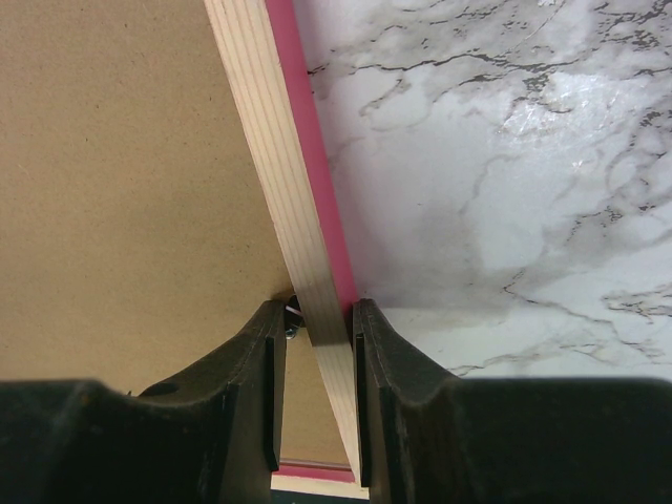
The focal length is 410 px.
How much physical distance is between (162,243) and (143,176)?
0.026 meters

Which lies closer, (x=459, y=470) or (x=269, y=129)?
(x=459, y=470)

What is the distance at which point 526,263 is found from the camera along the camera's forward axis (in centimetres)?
13.3

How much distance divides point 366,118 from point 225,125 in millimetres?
43

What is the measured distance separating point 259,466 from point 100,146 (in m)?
0.116

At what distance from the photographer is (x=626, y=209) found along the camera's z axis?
0.118 m

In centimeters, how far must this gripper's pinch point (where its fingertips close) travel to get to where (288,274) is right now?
1.7

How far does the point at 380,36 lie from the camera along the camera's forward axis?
10.5 centimetres

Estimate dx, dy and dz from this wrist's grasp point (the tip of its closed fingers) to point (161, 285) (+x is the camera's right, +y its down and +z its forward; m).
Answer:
(-0.066, -0.007, 0.018)

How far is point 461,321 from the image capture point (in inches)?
5.98

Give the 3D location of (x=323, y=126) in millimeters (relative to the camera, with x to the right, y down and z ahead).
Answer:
(-4, -38, 121)

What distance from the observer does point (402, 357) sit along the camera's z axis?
0.296ft

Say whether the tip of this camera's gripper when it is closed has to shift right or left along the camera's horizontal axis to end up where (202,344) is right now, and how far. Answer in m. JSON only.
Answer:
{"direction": "left", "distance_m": 0.054}

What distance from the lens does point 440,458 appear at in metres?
0.038

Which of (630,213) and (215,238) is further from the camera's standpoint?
(215,238)

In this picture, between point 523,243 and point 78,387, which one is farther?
point 523,243

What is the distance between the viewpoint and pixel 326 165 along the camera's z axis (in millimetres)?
126

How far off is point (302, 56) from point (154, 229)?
8.4 centimetres

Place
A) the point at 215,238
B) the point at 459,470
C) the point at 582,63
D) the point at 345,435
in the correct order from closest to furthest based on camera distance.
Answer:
the point at 459,470 < the point at 582,63 < the point at 215,238 < the point at 345,435

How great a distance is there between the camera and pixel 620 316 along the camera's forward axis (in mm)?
138

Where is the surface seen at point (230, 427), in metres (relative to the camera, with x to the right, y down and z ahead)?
(-0.017, 0.027, 0.064)

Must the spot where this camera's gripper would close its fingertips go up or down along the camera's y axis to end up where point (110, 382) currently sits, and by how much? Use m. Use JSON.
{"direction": "down", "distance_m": 0.048}

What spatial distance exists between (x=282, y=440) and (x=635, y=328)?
0.162 m

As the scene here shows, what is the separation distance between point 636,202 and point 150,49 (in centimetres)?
14.6

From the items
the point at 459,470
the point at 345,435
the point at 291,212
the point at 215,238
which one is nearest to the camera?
the point at 459,470

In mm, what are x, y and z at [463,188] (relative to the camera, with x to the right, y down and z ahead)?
(37, -20, 124)

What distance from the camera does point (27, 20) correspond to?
0.121 metres
